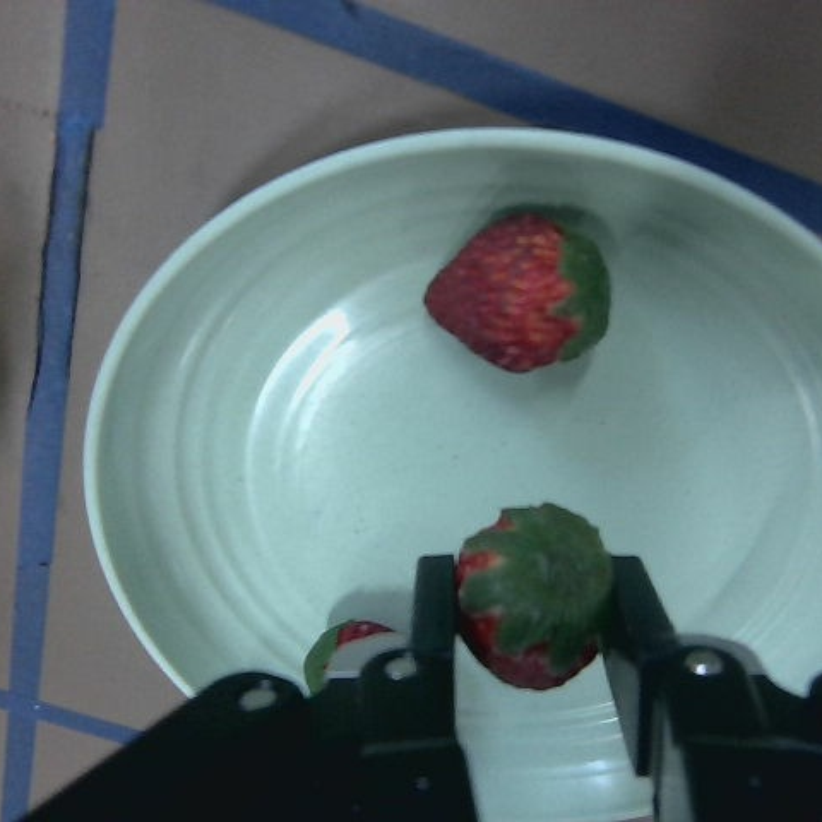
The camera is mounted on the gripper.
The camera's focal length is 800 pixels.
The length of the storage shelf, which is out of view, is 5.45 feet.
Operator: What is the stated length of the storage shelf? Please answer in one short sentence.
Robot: The storage shelf is 5.45 feet long.
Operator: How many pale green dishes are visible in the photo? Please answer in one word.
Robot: One
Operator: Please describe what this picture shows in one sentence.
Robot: A dark gripper holds a strawberry over a pale green dish containing other strawberries, on a brownish surface marked with blue tape.
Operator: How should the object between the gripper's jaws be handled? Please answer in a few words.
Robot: Gently, without squeezing it hard.
Operator: will need to grip the strawberry @ <535, 596>, how wide is it
Robot: Roughly 25 mm
